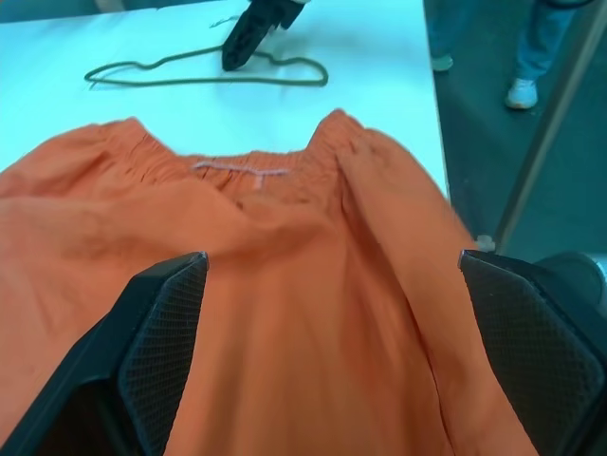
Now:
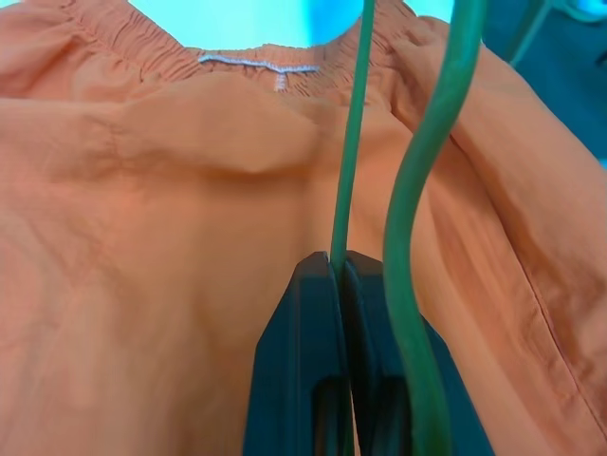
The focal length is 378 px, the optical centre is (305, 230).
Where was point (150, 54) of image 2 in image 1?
[152, 164]
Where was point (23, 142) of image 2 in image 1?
[45, 229]
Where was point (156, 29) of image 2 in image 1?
[159, 146]
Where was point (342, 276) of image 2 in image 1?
on the gripper
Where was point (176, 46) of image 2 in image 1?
[173, 157]
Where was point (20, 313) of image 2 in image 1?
[11, 359]
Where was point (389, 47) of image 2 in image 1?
[335, 154]
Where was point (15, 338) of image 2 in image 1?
[2, 379]
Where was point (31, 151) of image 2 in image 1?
[49, 236]
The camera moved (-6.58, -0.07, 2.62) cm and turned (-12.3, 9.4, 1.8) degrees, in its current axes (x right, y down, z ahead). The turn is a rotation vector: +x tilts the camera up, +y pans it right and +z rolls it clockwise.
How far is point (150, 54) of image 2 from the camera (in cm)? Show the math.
Same point in image 1: (152, 164)
Lens distortion: small
Without the rotation = (152, 164) rotated by (12.3, -9.4, -1.8) degrees = (56, 72)
Disparity in x = 56 - 150 = -94 px
Pixels from centre = 56 - 305 = -249 px
Depth = (focal length * move right - pixels from centre * move ahead) / disparity = (378 * (-6.58) - (-249) * 2.62) / (-94) = (-2487.24 - (-652.38)) / (-94) = -1834.86 / (-94) = 19.5 cm
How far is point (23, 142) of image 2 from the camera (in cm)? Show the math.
Same point in image 1: (45, 229)
Lens distortion: small
Without the rotation = (45, 229) rotated by (12.3, -9.4, -1.8) degrees = (-68, 151)
Disparity in x = -68 - 23 = -91 px
Pixels from centre = -68 - 305 = -373 px
Depth = (focal length * move right - pixels from centre * move ahead) / disparity = (378 * (-6.58) - (-373) * 2.62) / (-91) = (-2487.24 - (-977.26)) / (-91) = -1509.98 / (-91) = 16.6 cm
